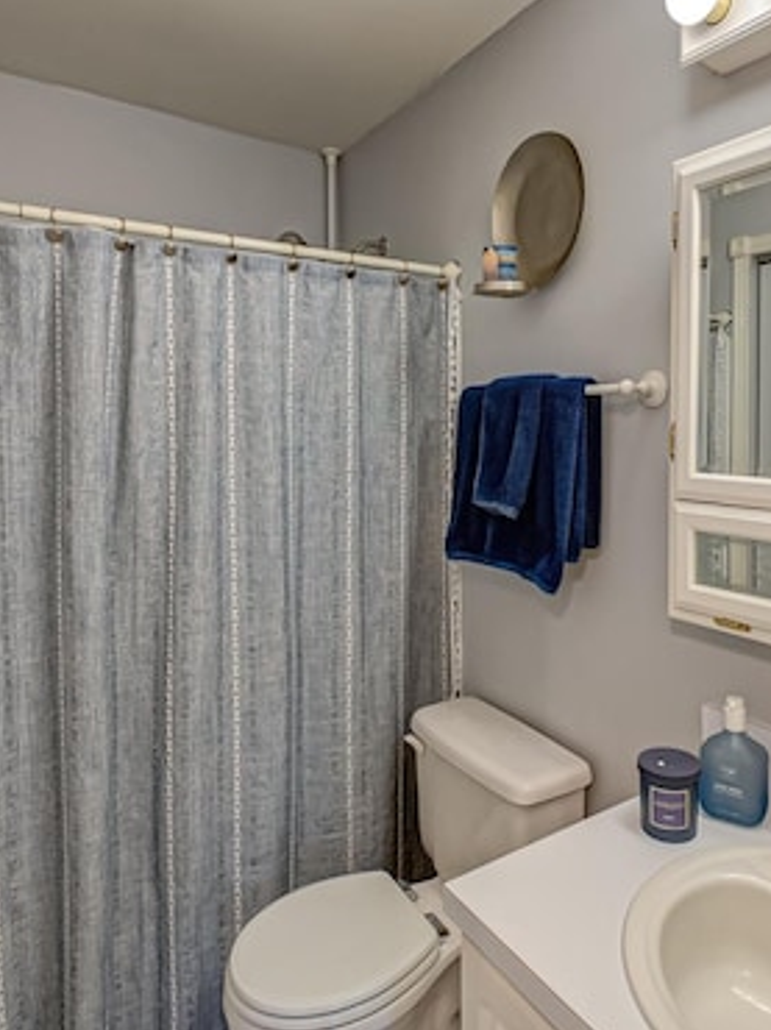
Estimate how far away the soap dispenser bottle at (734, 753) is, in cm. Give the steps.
Endpoints: (734, 694), (733, 825)
Physical span ≈ 20.1 cm
Apparent span = √((734 − 733)² + (825 − 694)²) = 131 px
Focal length ≈ 700 px
Depth = focal length × physical span / apparent span = 700 × 20.1 / 131 = 107.4 cm
